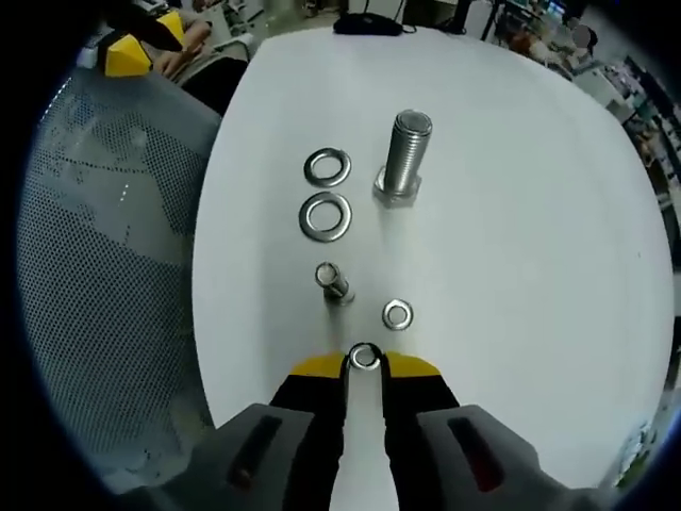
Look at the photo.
> Is it the surface at column 243, row 361 or the surface at column 488, row 136 that's closer to the camera?
surface at column 243, row 361
> Depth reading at the surface at column 246, row 171? (Unit: cm) Just the number.
17.2
> In three-dimensional space, how far apart are the surface at column 238, row 273 and the surface at column 488, row 136? (Unit: cm) Just the number.
26.8
